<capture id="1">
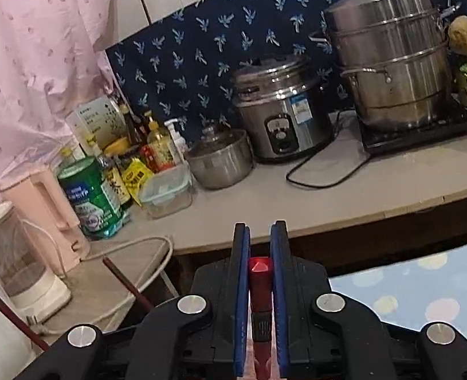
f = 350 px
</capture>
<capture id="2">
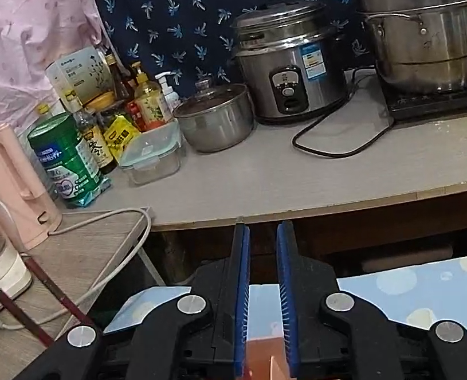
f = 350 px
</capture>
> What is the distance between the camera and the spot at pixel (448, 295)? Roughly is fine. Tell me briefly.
0.33 m or so.
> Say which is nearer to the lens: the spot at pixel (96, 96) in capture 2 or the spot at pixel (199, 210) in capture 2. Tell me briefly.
The spot at pixel (199, 210) in capture 2, I think.
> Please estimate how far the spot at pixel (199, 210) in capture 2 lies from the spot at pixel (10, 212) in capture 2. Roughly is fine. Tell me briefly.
approx 0.38 m
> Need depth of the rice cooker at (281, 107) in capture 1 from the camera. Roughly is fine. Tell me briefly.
That's 0.88 m.
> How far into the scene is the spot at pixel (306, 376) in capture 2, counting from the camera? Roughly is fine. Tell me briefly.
Roughly 0.07 m from the viewpoint.
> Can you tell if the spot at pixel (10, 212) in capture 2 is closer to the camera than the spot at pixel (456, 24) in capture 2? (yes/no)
No
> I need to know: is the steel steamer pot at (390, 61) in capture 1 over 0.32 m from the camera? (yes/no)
Yes
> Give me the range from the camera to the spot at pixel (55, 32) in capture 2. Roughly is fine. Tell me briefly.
Close to 0.92 m.
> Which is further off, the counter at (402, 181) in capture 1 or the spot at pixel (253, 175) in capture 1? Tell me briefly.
The farther one is the spot at pixel (253, 175) in capture 1.
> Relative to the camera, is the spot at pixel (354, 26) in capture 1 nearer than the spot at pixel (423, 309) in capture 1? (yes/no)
No
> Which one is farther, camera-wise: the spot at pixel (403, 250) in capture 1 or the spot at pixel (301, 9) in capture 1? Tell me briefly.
the spot at pixel (301, 9) in capture 1
